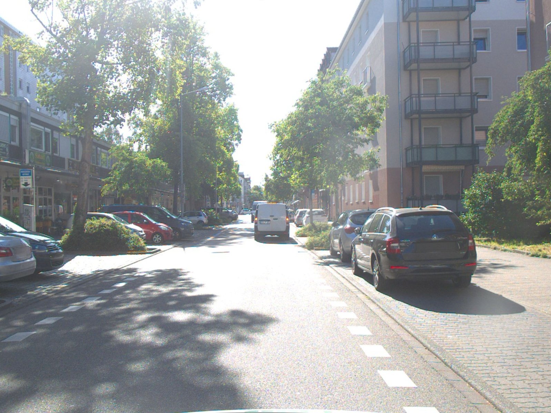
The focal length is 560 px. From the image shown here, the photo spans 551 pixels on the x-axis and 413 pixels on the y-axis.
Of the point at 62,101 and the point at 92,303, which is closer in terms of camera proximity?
the point at 92,303

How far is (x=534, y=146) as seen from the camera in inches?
614

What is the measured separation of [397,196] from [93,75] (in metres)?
19.7

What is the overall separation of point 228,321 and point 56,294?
5.06m

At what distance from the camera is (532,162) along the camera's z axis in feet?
53.2

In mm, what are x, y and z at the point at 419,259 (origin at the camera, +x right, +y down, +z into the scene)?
(2472, 866, 9629)

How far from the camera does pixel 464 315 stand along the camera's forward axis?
7.91 meters

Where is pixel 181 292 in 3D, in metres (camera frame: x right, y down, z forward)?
(-1.81, 1.57, 10.61)

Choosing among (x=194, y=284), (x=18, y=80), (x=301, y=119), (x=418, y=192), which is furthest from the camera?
(x=18, y=80)

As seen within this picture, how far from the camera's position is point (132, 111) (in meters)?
21.9

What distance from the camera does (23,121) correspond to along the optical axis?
102ft

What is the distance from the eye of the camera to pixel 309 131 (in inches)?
850

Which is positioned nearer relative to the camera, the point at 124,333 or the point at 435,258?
the point at 124,333

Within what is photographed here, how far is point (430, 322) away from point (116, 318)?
451cm

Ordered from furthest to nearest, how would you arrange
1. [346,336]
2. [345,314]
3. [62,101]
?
1. [62,101]
2. [345,314]
3. [346,336]

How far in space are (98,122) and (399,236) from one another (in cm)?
1468

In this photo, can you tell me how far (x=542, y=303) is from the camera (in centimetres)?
853

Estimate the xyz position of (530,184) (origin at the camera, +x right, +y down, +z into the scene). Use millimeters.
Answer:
(7663, -629, 16954)

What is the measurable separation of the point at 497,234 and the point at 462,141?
13.7m

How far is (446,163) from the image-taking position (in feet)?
111

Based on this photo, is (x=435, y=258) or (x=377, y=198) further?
(x=377, y=198)

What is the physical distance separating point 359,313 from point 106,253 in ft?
48.8

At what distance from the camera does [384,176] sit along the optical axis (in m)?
34.6
